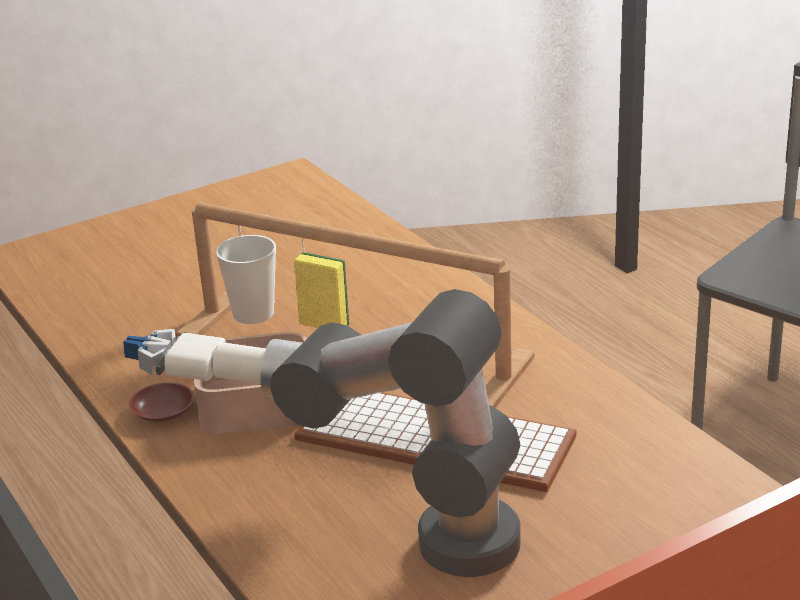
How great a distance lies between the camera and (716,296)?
3163 mm

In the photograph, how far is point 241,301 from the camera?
2106 mm

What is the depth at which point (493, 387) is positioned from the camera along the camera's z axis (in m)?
2.01

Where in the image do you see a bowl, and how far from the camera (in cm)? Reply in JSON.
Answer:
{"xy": [161, 401], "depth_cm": 203.3}

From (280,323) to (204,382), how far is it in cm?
20.1

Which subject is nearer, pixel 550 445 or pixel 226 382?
pixel 550 445

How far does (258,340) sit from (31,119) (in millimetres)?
2429

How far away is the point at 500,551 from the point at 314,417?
0.28m

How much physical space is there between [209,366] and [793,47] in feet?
9.85

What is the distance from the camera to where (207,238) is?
2.17 metres

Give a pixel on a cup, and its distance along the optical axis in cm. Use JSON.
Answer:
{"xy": [249, 276], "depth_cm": 207.8}

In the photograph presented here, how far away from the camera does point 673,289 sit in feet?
13.40

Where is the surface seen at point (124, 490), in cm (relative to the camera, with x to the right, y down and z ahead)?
(-65.4, 45.2, 338.2)

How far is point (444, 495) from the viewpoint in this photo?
1640mm

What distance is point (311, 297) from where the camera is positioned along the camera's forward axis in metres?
2.10

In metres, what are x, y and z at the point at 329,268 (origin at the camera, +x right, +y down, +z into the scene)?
(-0.102, -0.045, 2.054)

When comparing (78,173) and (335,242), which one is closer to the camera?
(335,242)

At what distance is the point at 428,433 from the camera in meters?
1.91

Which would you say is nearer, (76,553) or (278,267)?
(278,267)
